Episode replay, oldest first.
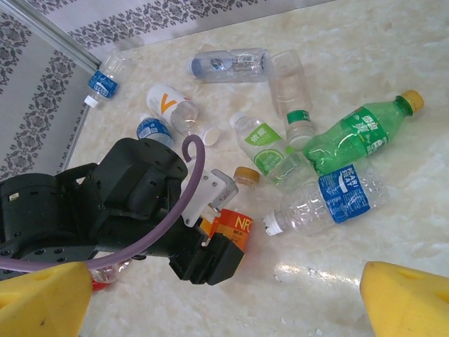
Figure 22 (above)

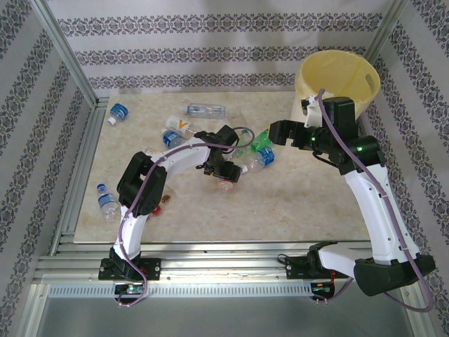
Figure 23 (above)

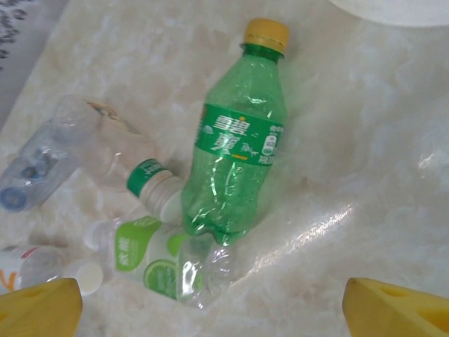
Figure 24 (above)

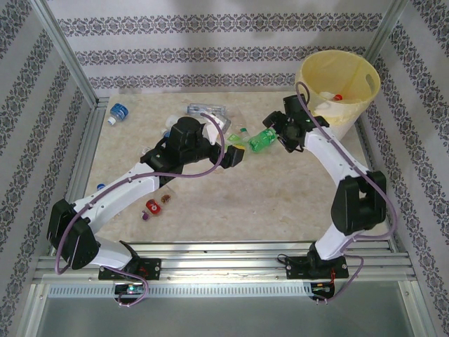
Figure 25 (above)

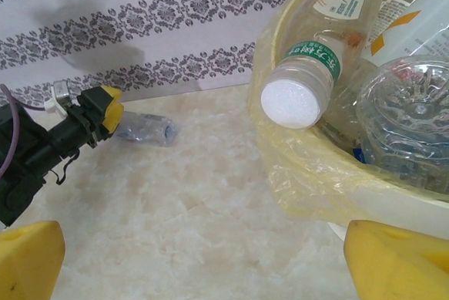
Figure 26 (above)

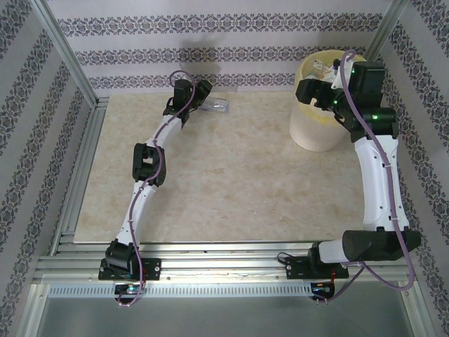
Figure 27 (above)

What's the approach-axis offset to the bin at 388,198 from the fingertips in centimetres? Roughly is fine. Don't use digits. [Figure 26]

six centimetres

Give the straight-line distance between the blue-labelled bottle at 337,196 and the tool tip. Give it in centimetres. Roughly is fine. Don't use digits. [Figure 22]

twenty-eight centimetres

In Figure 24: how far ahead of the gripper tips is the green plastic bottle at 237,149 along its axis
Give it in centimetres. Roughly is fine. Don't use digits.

twelve centimetres

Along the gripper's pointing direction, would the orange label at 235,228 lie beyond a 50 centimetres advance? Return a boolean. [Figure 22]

false

